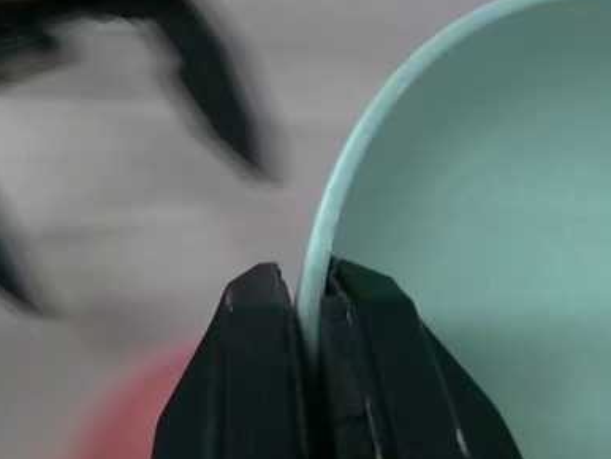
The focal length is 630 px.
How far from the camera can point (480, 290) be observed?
0.127 m

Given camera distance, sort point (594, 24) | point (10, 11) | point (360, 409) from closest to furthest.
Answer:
point (360, 409), point (594, 24), point (10, 11)

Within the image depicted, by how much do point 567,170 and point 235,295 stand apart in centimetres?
8.3

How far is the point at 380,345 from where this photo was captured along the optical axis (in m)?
0.070

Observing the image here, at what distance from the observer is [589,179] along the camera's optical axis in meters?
0.131

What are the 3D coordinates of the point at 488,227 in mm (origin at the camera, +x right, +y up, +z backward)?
(35, 1, -127)

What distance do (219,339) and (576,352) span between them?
0.091m

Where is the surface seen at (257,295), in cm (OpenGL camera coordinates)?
(-0.6, -0.8, -7.7)

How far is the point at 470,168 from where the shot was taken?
0.122 metres

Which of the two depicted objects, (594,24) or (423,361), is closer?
(423,361)

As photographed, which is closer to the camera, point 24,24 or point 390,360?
point 390,360

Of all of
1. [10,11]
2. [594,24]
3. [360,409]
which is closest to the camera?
[360,409]

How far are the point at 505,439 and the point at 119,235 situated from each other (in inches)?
8.51

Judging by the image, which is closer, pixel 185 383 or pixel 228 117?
pixel 185 383

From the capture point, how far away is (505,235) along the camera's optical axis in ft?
0.421

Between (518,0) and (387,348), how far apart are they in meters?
0.058

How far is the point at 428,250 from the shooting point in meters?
0.122

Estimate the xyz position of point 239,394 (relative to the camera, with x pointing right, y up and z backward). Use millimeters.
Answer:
(-7, -17, -65)

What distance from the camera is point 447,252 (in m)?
0.124

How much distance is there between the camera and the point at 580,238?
133mm

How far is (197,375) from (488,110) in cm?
7.5

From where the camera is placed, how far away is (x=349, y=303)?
0.253ft

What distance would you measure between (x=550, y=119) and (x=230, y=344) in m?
0.083
